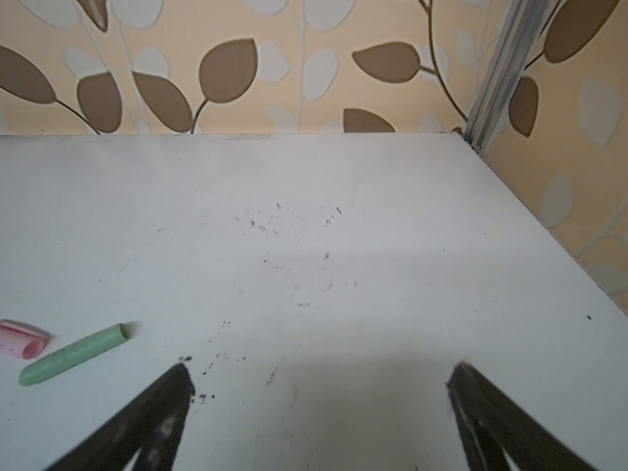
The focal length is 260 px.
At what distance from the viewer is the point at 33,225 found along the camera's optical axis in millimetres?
292

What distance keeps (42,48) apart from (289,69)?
1.194 ft

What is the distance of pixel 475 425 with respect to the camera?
8.1cm

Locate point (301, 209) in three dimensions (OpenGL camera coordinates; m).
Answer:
(-0.013, 0.029, -0.309)

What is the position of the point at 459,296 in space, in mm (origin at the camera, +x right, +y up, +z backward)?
(126, -49, -226)

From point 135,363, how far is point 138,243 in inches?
4.82

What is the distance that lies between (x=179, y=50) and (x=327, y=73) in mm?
228

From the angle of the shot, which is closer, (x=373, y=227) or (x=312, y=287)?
(x=312, y=287)

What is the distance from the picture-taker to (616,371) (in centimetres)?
18.2

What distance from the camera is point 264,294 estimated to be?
0.229m

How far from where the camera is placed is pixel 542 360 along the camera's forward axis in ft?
0.619

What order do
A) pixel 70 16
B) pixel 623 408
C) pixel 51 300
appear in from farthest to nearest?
pixel 70 16 > pixel 51 300 > pixel 623 408

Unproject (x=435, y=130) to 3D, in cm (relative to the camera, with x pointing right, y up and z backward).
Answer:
(22.7, 18.3, -47.9)

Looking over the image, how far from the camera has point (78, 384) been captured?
0.183m

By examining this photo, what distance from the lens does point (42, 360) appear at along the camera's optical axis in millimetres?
185

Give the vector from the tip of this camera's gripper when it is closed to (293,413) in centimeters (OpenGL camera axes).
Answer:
(-1.4, -5.7, -7.3)

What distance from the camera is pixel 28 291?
0.234 m

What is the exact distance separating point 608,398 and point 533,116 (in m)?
0.358

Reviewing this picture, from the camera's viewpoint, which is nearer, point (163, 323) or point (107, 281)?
point (163, 323)

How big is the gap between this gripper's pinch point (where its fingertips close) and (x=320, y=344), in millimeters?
108

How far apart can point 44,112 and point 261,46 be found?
386 mm

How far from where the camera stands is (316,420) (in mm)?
167

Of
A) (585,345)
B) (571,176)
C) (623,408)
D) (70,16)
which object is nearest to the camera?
(623,408)

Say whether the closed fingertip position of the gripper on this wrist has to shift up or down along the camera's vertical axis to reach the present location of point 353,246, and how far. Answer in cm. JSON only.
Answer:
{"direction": "up", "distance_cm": 3.8}

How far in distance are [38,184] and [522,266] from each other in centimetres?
56.9

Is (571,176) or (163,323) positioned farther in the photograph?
(571,176)

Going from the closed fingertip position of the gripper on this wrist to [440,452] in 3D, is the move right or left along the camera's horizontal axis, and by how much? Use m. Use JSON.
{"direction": "right", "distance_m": 0.072}
